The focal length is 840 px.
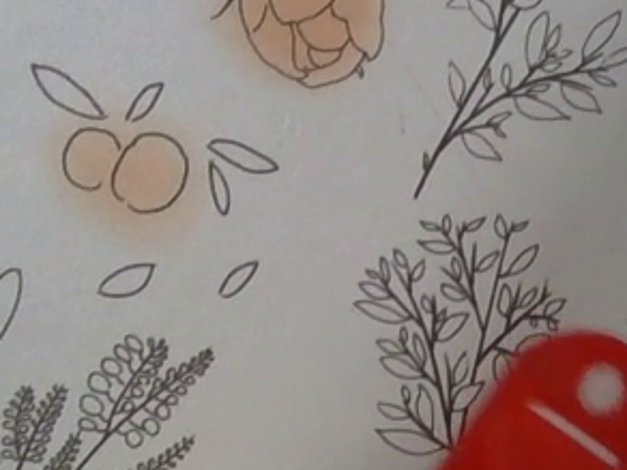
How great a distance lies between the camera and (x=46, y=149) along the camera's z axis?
0.09 metres

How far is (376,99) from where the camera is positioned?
0.09m

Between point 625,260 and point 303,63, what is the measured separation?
4.3cm

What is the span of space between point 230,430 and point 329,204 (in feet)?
0.09

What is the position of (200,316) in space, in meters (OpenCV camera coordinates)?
(-0.012, 0.009, 0.094)

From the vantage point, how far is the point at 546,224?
95 millimetres

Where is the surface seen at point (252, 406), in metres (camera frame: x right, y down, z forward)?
(-0.007, 0.020, 0.095)

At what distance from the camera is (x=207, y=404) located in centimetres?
9.5

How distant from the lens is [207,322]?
0.09 meters

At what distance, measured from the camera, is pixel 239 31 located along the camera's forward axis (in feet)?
0.30

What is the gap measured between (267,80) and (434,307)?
0.03 m

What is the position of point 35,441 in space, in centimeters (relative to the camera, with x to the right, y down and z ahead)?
(-3.1, 2.3, 9.4)

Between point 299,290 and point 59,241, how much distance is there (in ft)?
0.09

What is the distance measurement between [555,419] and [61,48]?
68 millimetres

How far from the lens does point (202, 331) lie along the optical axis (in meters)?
0.09

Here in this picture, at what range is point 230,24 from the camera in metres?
0.09

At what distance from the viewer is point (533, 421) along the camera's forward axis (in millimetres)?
93

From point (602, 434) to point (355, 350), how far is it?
0.098 feet
